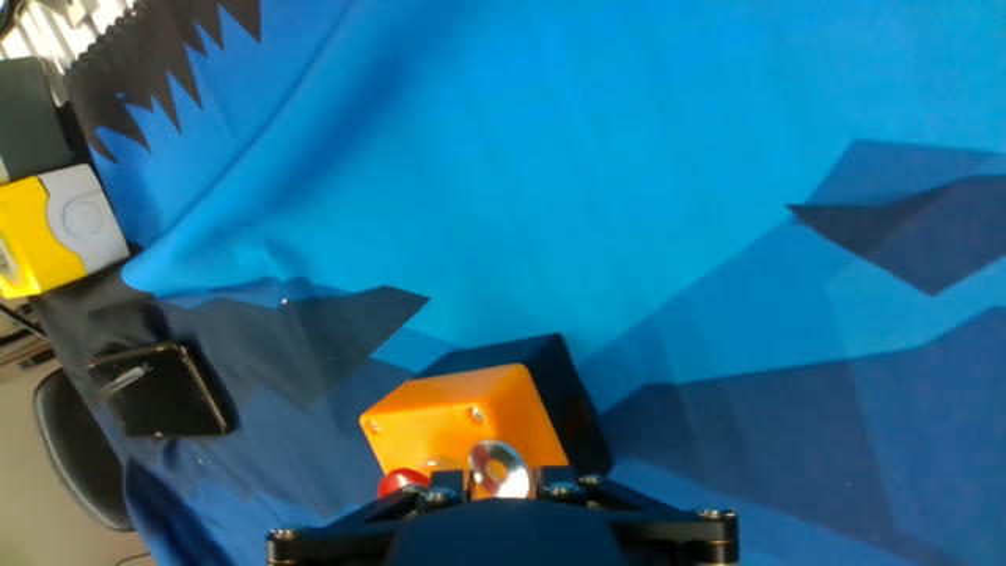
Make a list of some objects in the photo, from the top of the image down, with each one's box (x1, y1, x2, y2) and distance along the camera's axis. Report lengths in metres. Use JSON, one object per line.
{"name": "dark gray box", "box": [0, 58, 72, 184], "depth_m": 0.479}
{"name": "yellow and white box", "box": [0, 165, 129, 299], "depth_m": 0.473}
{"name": "orange and black box", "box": [415, 333, 613, 476], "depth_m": 0.322}
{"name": "black smartphone", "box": [88, 343, 233, 439], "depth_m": 0.547}
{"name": "black chair", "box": [35, 369, 134, 531], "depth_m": 1.341}

